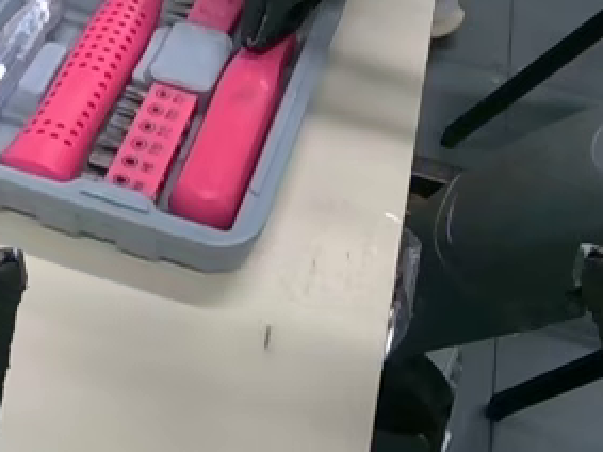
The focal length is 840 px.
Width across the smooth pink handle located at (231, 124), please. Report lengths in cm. 2.1 cm or so.
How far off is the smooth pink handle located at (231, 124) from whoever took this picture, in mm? Roughly 261 mm.
